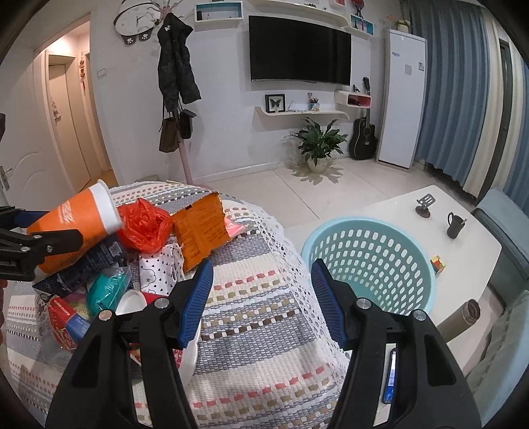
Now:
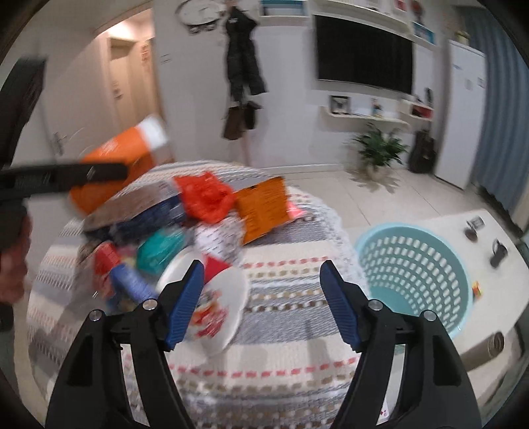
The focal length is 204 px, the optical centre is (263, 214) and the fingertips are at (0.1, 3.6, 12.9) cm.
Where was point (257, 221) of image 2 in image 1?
[196, 244]
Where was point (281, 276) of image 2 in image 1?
[231, 298]
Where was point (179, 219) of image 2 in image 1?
[119, 256]
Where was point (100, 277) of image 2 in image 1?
[59, 331]
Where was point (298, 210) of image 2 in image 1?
[237, 226]
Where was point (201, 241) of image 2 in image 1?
[144, 274]
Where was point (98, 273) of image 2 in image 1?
[56, 327]
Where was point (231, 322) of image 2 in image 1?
[190, 356]
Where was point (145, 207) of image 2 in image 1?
[85, 249]
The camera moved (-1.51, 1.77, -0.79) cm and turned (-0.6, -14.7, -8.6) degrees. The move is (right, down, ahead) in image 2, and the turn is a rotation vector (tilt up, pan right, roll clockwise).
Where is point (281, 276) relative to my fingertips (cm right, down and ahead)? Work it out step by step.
Match in image 1: (231, 298)
Lens distortion: too large to triangulate
Depth ~ 21.7 cm
Right of the camera ~ 2.0 cm
Down from the camera ~ 6.9 cm
From the fingertips = (right, down, depth) - fingertips = (2.0, 6.9, 21.7) - (0.1, 3.6, 12.9) = (1.9, 3.3, 8.8) cm
Is that point where the fingertips would close? no
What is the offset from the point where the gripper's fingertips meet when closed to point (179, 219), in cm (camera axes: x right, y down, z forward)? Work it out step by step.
Match in image 1: (119, 256)
Lens distortion: too large to triangulate
Depth ~ 23.1 cm
Right of the camera ~ -10.2 cm
Down from the camera ~ 0.6 cm
From the fingertips = (right, down, depth) - fingertips = (-10.2, 0.6, 23.1) - (0.1, 3.6, 12.9) = (-10.3, -3.0, 10.2) cm
Is that point where the fingertips would close? no
